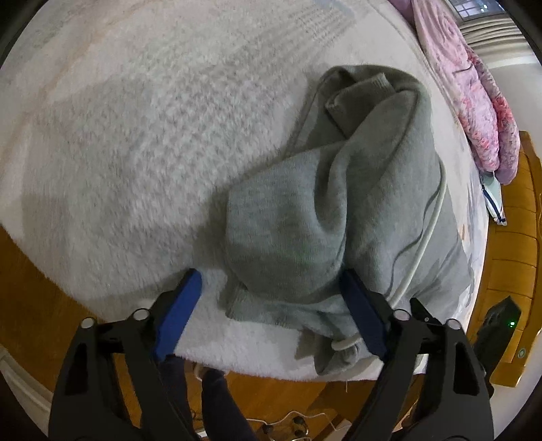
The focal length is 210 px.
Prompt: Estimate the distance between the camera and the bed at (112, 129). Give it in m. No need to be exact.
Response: From the lens, the bed at (112, 129) is about 0.09 meters away.

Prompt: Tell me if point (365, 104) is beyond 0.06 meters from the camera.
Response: Yes

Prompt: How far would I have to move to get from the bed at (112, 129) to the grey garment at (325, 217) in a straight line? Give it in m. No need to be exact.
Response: Straight-line distance, the bed at (112, 129) to the grey garment at (325, 217): 0.13 meters.

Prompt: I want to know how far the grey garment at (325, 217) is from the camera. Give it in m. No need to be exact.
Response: The grey garment at (325, 217) sits 0.11 meters from the camera.

